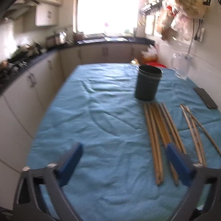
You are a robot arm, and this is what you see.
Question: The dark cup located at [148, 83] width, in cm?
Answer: 6.8 centimeters

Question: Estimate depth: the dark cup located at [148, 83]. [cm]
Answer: 29.6 centimeters

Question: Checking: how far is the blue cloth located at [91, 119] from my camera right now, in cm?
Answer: 26.8 centimeters

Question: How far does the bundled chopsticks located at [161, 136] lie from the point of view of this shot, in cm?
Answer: 23.9 centimeters

